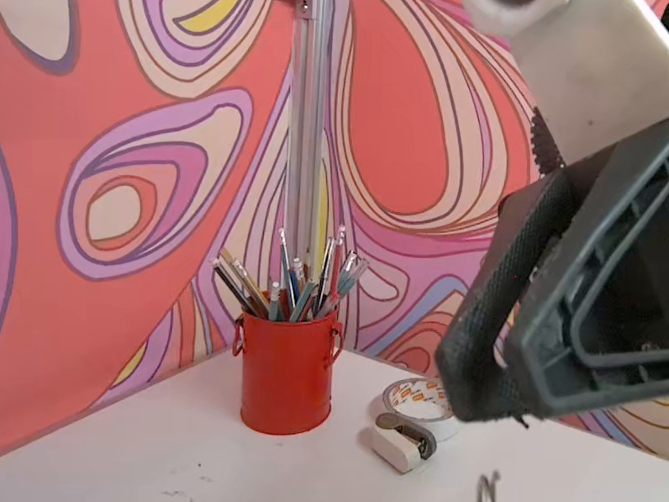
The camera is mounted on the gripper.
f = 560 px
range to the surface at <314, 87>: 829 millimeters
pixel of the small white block: <402, 445>
farther from camera (the surface at <524, 33> vs the surface at <405, 89>): The surface at <405, 89>
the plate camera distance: No plate visible
